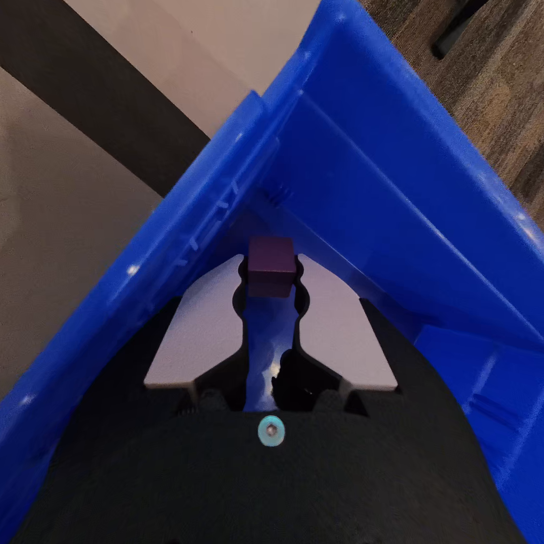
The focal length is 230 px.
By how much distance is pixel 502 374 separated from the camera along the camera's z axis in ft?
0.48

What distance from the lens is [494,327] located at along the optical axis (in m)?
0.14

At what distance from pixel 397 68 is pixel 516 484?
0.650 ft

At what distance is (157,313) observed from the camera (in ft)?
0.28

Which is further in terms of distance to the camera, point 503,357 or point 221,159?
point 503,357

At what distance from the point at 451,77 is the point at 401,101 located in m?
1.60

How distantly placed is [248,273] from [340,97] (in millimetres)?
79

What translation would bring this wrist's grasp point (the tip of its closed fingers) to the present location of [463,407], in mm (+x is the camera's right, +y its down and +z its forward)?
(127, 98, 7)

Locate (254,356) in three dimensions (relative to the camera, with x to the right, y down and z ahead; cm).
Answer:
(-1.2, 6.0, 16.1)

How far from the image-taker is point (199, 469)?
1.72 inches

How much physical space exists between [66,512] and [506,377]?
21.1 cm

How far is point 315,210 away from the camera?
141 millimetres

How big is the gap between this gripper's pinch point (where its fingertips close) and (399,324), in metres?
0.13

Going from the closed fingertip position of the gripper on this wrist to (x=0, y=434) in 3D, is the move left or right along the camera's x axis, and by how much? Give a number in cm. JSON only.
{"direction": "left", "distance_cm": 5.1}

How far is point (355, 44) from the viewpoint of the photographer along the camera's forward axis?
0.198ft

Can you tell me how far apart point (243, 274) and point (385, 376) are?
3.09 inches

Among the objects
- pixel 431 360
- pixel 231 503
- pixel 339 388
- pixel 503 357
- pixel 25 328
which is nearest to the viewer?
pixel 231 503

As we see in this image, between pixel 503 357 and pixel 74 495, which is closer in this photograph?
pixel 74 495

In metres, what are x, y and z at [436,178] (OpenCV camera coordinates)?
(0.058, -0.033, 0.081)

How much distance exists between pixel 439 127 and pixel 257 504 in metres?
0.10

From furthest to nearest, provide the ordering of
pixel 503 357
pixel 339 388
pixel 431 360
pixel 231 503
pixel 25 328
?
1. pixel 431 360
2. pixel 503 357
3. pixel 25 328
4. pixel 339 388
5. pixel 231 503

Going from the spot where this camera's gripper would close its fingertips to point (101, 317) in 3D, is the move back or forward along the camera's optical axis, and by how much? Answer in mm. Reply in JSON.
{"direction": "back", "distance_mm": 96}

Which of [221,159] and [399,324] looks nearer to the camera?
[221,159]

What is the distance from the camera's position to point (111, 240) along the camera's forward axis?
0.438ft

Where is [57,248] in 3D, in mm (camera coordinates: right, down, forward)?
(-119, -13, 126)

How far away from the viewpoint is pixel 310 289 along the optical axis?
99 mm

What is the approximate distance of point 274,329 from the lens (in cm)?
16.3
